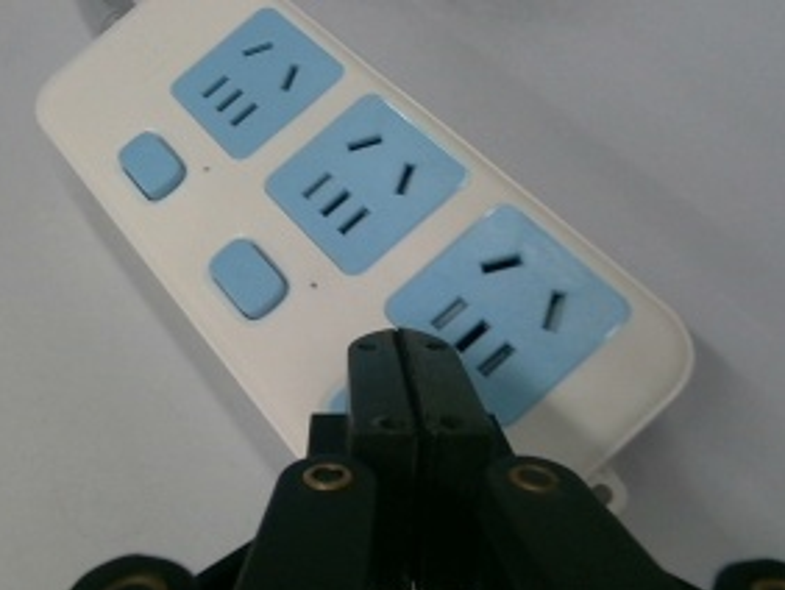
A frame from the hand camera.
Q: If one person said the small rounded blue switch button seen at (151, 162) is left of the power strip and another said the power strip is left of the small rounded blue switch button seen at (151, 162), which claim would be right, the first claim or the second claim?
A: the first claim
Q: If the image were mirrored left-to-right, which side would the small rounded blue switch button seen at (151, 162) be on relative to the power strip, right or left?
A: right
